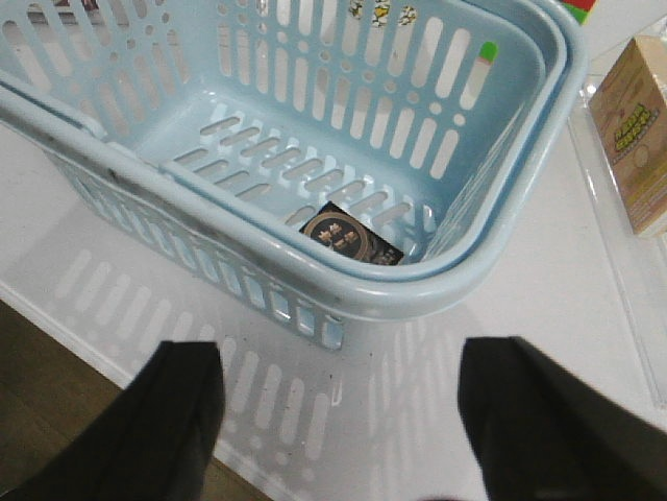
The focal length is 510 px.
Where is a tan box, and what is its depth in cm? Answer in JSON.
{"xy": [628, 106], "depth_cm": 44.4}
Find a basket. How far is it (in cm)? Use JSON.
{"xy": [206, 122], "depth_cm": 46.0}
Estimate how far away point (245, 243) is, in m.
0.20
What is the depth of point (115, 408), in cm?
8.8
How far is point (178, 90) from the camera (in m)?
0.45
